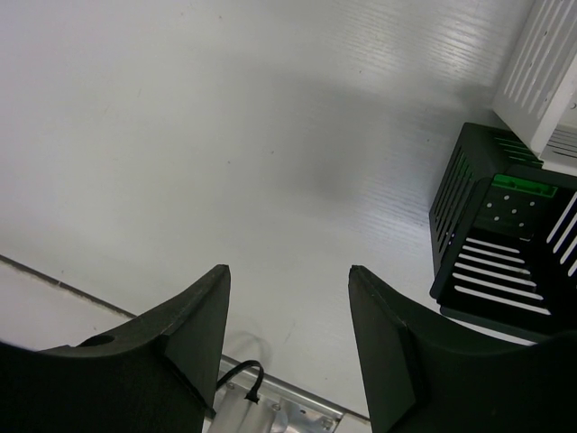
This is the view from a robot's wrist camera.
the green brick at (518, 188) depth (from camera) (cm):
24.6
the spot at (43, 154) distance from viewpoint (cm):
35.6
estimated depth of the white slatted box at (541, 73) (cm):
15.7
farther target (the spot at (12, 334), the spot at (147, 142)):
spot at (12, 334)
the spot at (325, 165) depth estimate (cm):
27.9
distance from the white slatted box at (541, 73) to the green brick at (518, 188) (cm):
10.9
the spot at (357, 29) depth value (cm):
23.2
